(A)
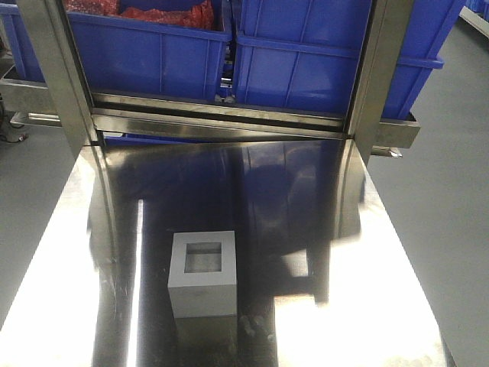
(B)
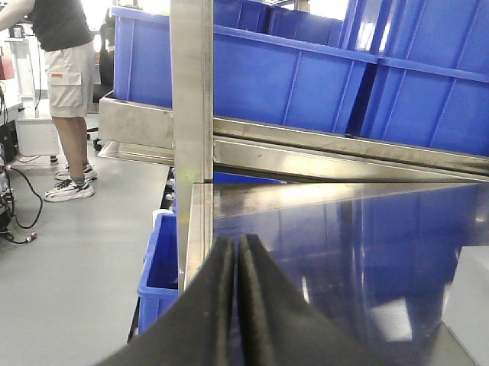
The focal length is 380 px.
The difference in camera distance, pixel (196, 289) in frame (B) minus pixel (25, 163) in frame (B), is -268.1 cm.
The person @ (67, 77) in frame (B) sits 187.8 cm from the camera.
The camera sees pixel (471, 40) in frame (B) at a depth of 68.9 cm.
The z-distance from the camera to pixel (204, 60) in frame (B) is 57.7 cm.
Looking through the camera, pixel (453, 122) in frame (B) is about 74.4 cm away.
